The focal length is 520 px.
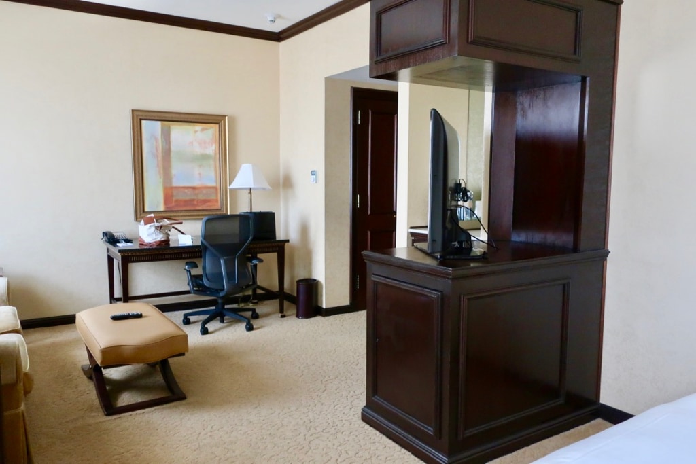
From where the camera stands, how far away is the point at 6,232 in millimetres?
4258

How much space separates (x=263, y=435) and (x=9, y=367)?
1.18m

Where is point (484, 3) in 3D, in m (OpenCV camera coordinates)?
(0.54, -0.90, 2.06)

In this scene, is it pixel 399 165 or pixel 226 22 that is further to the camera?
pixel 226 22

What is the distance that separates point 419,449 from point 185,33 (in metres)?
4.23

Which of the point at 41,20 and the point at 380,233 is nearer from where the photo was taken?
the point at 41,20

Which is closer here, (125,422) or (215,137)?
(125,422)

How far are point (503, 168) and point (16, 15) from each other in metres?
4.00

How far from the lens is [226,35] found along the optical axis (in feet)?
16.6

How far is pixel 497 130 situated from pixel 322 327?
239 centimetres

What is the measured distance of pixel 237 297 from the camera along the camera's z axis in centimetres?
542

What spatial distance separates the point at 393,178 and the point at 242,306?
2010 mm

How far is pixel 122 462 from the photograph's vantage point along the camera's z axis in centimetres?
237

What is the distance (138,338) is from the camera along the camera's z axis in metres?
2.86

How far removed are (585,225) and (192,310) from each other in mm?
3834

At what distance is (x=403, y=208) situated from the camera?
3.98m

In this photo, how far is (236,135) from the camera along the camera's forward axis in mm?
5219

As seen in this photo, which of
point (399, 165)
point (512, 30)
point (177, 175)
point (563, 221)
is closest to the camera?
point (512, 30)

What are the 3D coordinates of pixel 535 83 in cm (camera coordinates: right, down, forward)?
(96, -76, 267)

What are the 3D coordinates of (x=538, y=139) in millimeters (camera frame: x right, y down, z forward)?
(1024, -497, 2797)

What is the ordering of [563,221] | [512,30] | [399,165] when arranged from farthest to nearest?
[399,165] → [563,221] → [512,30]

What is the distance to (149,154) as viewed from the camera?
4.79 meters

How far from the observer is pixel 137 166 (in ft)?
15.5
